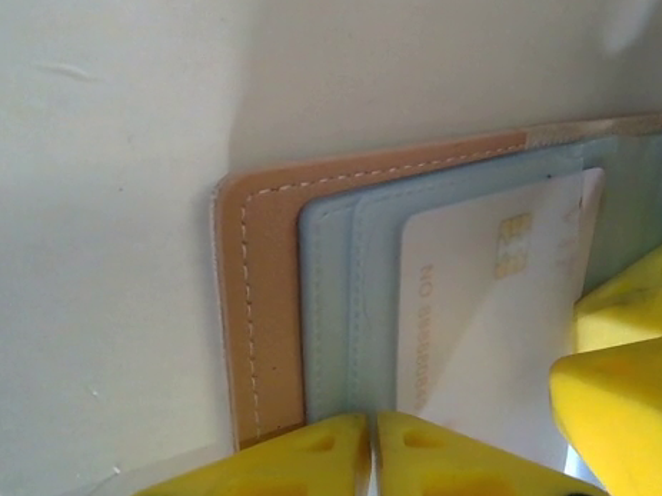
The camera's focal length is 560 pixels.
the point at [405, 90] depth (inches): 3.3
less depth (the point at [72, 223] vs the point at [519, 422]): point at [72, 223]
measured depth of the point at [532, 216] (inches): 4.1
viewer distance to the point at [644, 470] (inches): 3.4
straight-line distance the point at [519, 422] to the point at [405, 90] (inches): 3.2
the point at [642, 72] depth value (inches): 4.5
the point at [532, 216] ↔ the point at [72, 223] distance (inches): 3.1
